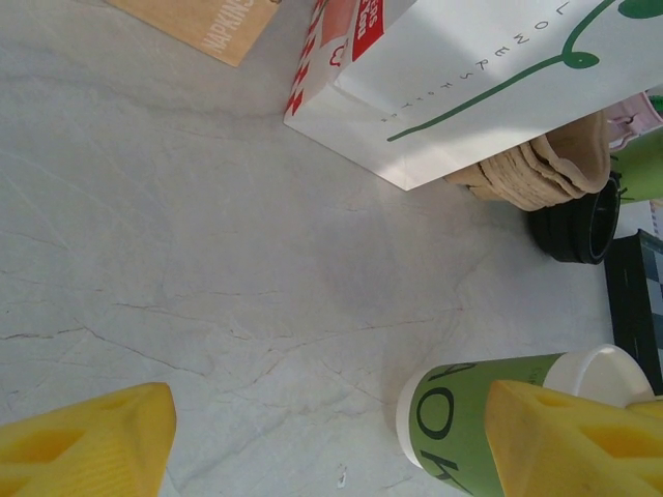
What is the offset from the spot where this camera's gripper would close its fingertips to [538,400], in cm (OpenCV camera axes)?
(4.1, -0.6, -1.4)

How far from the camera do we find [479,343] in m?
0.332

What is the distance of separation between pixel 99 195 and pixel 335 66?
138 millimetres

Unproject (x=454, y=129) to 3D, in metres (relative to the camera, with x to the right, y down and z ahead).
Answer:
(0.076, -0.071, 0.239)

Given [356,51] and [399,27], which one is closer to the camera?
[399,27]

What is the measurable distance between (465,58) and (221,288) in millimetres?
167

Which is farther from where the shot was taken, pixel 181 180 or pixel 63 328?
pixel 181 180

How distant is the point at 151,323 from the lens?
19.4cm

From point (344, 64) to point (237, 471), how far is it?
0.709 feet

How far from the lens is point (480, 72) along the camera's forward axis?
7.69 inches

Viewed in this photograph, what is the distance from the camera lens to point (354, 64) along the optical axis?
0.207m

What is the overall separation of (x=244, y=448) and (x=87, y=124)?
17.9cm

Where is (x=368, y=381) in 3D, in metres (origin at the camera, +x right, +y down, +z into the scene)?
(0.027, 0.085, 0.261)

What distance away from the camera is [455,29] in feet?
0.579

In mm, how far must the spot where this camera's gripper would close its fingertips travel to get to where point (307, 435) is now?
153

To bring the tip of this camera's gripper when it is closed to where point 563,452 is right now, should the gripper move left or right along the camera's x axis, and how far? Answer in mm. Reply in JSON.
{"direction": "right", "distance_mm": 37}

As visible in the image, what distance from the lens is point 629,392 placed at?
0.195 metres

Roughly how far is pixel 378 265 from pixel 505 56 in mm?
149

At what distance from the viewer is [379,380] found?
0.873 ft

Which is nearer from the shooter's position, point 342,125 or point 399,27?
point 399,27

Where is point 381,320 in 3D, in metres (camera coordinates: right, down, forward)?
(0.038, 0.048, 0.278)

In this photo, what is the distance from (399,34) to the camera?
0.606ft

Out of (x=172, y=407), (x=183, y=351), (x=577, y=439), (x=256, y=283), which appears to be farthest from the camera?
(x=256, y=283)

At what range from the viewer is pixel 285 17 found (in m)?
0.281

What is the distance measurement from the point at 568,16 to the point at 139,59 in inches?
8.05

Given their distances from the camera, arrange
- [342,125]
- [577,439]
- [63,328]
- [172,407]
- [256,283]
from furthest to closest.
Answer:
[342,125], [256,283], [63,328], [172,407], [577,439]

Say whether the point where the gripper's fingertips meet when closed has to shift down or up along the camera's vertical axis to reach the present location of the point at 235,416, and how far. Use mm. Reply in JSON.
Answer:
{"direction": "down", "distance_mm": 51}
